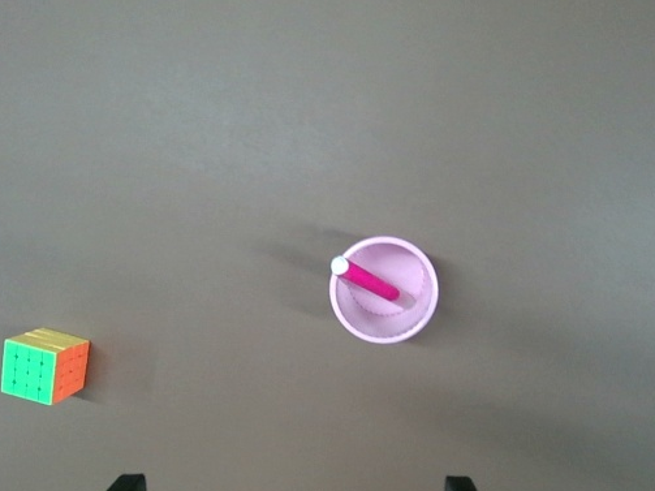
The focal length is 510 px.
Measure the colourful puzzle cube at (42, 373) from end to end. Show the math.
Physical size ≈ 8.2 cm
Edge pixels: (38, 401), (49, 329)
Size in pixels = √((49 - 38)² + (401 - 329)²) = 73 px
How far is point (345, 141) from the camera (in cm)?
49.5
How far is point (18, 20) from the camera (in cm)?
51.2
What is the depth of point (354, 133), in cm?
49.3
